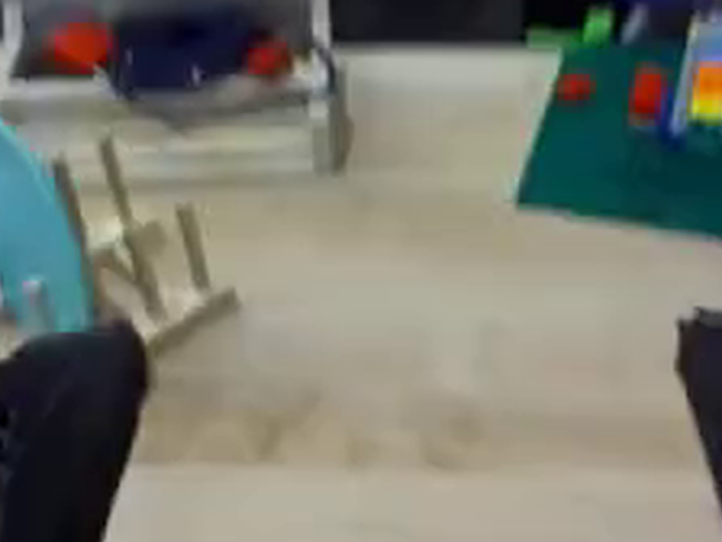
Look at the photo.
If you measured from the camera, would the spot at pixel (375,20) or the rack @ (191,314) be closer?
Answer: I'd say the rack @ (191,314).
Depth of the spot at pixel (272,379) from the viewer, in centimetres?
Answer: Looks like 53.7 centimetres.
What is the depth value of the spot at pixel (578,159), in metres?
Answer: The camera is 0.633 metres from the spot at pixel (578,159).
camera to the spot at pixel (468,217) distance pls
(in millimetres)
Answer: It's roughly 607 millimetres from the lens.
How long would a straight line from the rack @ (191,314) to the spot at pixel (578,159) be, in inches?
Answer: ~8.9 inches
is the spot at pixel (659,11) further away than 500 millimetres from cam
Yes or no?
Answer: yes
